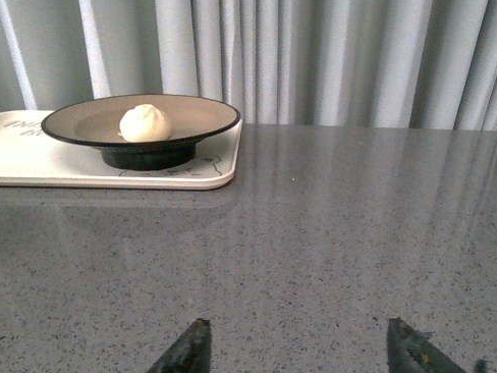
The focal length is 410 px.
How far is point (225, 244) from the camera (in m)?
0.333
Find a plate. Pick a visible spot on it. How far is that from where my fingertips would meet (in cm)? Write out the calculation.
Where the fingertips would meet: pixel (289, 330), depth: about 10.0 cm
Plate: pixel (89, 122), depth: about 51.1 cm
Forward = object depth - fingertip depth = 51.1 - 10.0 = 41.1 cm
Right of the fingertips: about -22.2 cm
Down from the fingertips: about -17.0 cm
Straight-line distance = sqrt(forward^2 + right^2 + down^2) = sqrt(41.1^2 + (-22.2)^2 + (-17.0)^2) = 49.7 cm
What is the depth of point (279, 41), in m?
0.598
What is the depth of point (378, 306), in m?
0.268
